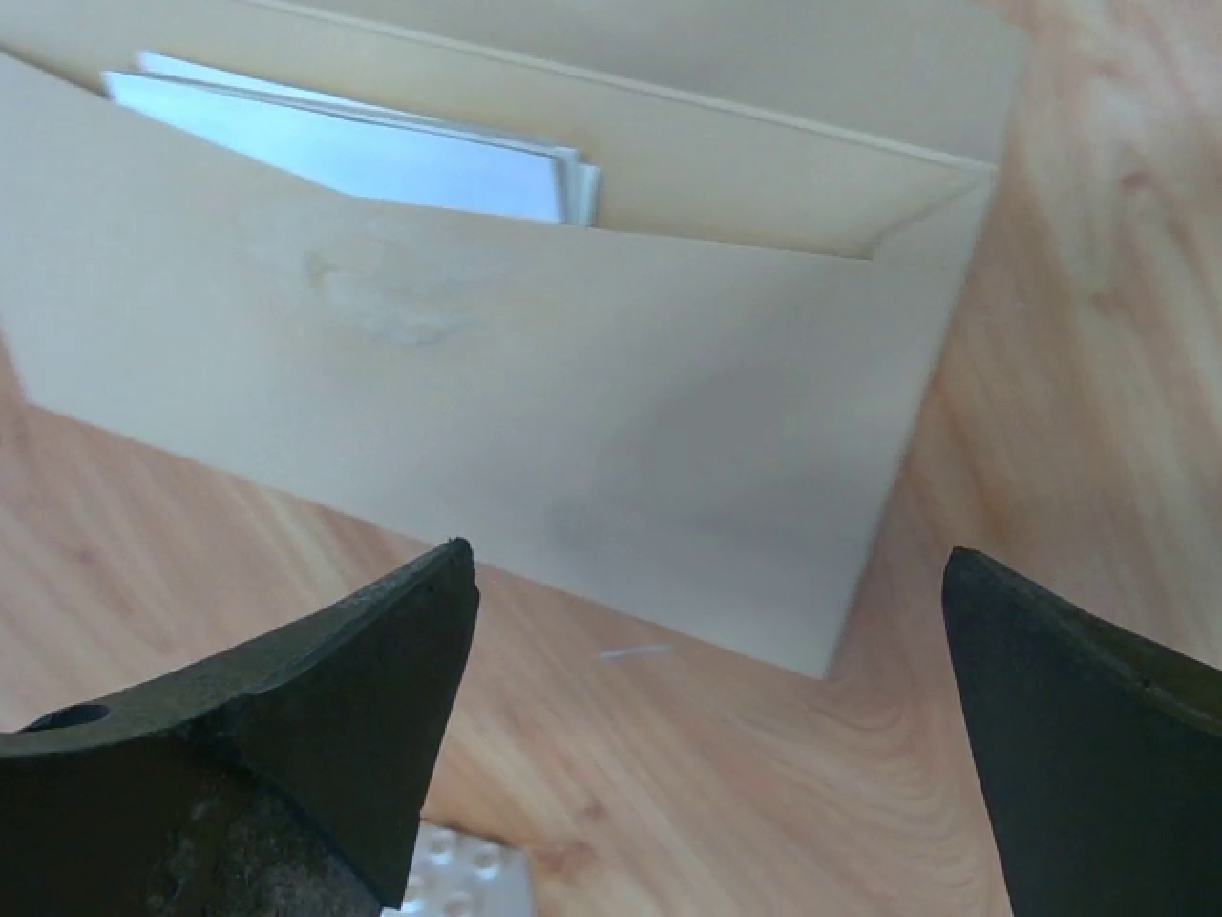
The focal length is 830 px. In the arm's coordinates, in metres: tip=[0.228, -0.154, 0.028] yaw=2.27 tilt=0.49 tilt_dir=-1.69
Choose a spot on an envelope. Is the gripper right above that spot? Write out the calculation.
Envelope: at (466, 421)
Where the gripper would land: (743, 507)
Offset right in the image ~ -0.062 m
Offset up in the image ~ 0.008 m
Image right, in the arm's axes = (cos(yaw), sin(yaw)) = (cos(2.27), sin(2.27)) = (-0.644, 0.765)
Image up, in the arm's axes = (-sin(yaw), cos(yaw)) = (-0.765, -0.644)
Move = offset right * image right + offset up * image up = -0.062 * (-0.644, 0.765) + 0.008 * (-0.765, -0.644) = (0.034, -0.053) m
Goal = tip + move = (0.228, -0.154) + (0.034, -0.053) = (0.262, -0.207) m
Distance to move = sqrt(0.034**2 + (-0.053)**2) = 0.063 m
Lined up (within 0.02 m)? 0.063 >= 0.02, so no
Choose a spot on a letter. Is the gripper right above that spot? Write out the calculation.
Letter: at (371, 153)
Where the gripper would land: (743, 507)
Offset right in the image ~ -0.074 m
Offset up in the image ~ 0.062 m
Image right, in the arm's axes = (cos(yaw), sin(yaw)) = (cos(2.27), sin(2.27)) = (-0.644, 0.765)
Image up, in the arm's axes = (-sin(yaw), cos(yaw)) = (-0.765, -0.644)
Move = offset right * image right + offset up * image up = -0.074 * (-0.644, 0.765) + 0.062 * (-0.765, -0.644) = (0.000, -0.097) m
Goal = tip + move = (0.228, -0.154) + (0.000, -0.097) = (0.228, -0.251) m
Distance to move = sqrt(0.000**2 + (-0.097)**2) = 0.097 m
Lined up (within 0.02 m)? 0.097 >= 0.02, so no
